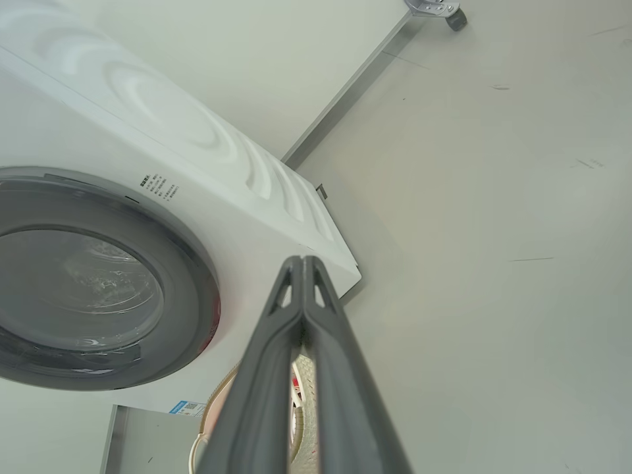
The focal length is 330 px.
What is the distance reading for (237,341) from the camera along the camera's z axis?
70.6 cm

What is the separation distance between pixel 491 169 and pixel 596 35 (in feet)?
0.98

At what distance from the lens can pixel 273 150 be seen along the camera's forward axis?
3.899 ft

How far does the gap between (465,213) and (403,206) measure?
15.8 centimetres

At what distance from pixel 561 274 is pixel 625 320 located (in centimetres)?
9.5

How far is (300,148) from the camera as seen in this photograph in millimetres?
1304

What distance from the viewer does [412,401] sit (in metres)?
0.53

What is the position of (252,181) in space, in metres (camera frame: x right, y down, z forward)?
(-0.138, -0.118, 0.697)

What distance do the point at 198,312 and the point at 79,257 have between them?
225 mm

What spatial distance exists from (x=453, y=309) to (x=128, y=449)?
55.53 inches

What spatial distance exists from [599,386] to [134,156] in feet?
2.19

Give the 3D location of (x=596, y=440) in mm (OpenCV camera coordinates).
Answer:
(320, 232, 362)

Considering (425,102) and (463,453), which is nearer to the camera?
(463,453)

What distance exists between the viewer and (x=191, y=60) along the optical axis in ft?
3.12

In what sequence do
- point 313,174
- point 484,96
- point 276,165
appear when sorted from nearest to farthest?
point 484,96 → point 276,165 → point 313,174

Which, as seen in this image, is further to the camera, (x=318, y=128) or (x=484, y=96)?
(x=318, y=128)

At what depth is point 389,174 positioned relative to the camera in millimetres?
871

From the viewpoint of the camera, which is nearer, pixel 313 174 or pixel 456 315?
pixel 456 315

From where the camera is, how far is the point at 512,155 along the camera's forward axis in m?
0.64

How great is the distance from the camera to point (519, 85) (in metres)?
0.70

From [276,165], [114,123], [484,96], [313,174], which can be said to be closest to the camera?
[114,123]

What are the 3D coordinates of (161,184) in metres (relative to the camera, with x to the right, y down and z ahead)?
(-0.235, -0.081, 0.483)

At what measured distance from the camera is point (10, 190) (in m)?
0.38
